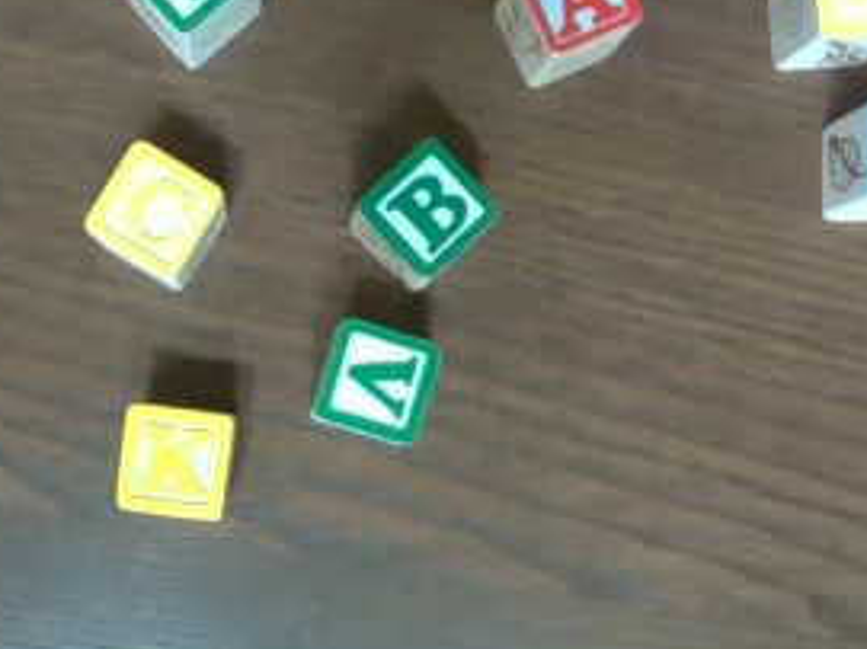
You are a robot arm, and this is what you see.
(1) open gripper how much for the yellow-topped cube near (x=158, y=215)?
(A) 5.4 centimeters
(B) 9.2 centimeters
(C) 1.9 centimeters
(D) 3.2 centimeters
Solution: D
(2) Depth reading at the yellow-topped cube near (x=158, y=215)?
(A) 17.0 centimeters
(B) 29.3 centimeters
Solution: B
